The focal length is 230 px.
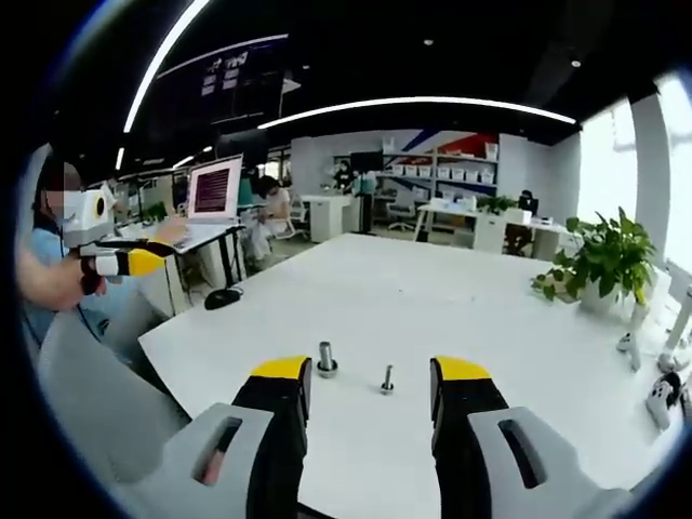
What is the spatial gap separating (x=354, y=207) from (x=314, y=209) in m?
0.908

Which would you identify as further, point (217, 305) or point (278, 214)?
point (278, 214)

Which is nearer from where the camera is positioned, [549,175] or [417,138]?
[549,175]

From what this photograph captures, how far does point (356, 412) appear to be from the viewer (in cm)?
28.2

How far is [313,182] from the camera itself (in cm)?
617.0

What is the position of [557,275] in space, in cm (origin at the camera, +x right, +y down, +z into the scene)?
(67.0, 6.0, 58.3)

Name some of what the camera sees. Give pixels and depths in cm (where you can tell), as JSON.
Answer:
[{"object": "thinner small bolt", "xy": [387, 378], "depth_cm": 30.6}, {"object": "potted plant", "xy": [609, 260]}, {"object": "thicker stud", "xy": [325, 359], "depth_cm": 34.1}, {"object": "black mouse", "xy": [222, 297], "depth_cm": 54.1}, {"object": "open laptop", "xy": [214, 189], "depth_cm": 70.0}]

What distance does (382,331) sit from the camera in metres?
0.482

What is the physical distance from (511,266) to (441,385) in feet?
3.409

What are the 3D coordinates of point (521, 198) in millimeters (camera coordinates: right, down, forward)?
(2665, -1012, 3121)

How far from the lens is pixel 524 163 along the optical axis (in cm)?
416.6

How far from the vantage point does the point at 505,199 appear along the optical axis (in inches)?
115.02

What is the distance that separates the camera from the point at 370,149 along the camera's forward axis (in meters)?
5.696

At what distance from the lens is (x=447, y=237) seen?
14.074 ft

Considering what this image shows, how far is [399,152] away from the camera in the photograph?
548.1cm

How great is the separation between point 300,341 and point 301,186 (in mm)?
6450

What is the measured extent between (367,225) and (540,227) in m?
3.267

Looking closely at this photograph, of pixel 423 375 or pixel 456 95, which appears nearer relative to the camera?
pixel 423 375
